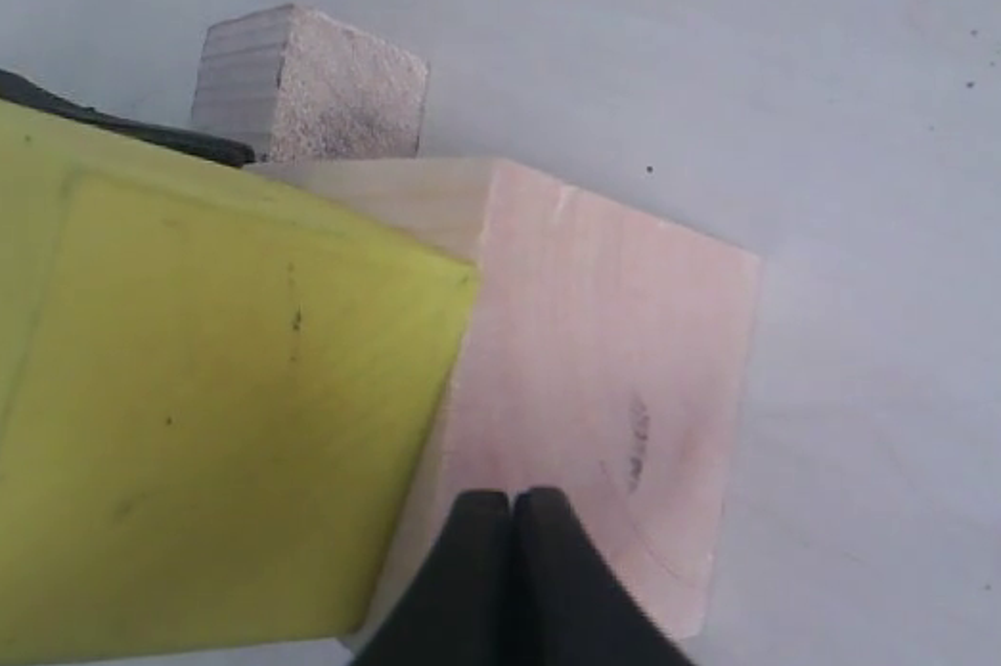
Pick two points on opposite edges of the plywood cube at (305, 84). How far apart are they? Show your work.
Actual size ≈ 6.8 cm
Endpoints: (198, 75), (425, 94)
Size in the image = √((425 - 198)² + (94 - 75)²) = 228 px
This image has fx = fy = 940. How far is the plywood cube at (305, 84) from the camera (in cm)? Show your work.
Distance from the camera = focal length · actual size / size in the image = 940 · 6.8 / 228 = 28.0 cm
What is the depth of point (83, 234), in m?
0.107
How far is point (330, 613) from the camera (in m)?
0.142
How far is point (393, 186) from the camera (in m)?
0.161
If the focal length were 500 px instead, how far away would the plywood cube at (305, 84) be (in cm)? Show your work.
Distance from the camera = focal length · actual size / size in the image = 500 · 6.8 / 228 = 14.9 cm
